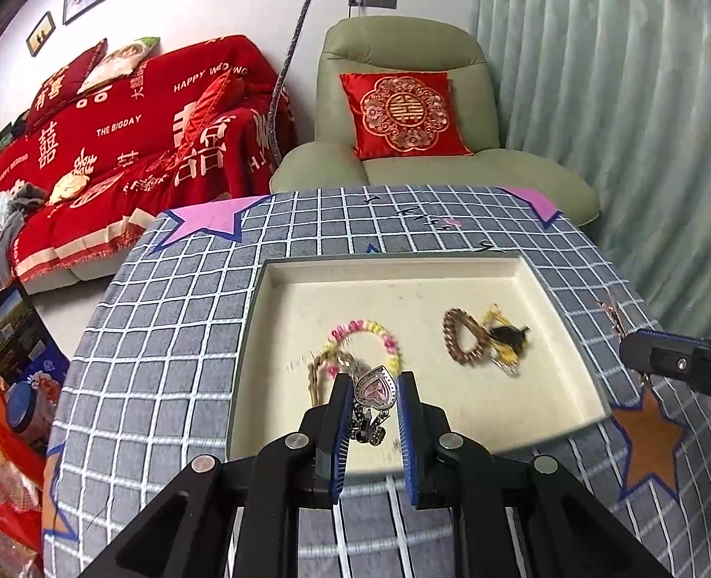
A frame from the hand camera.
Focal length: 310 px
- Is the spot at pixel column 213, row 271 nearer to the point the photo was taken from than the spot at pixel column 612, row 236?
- yes
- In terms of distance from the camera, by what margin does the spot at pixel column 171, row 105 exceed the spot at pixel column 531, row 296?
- 79.5 centimetres
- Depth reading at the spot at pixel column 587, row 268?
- 35.6 centimetres
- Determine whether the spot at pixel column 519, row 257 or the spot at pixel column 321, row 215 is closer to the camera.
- the spot at pixel column 519, row 257
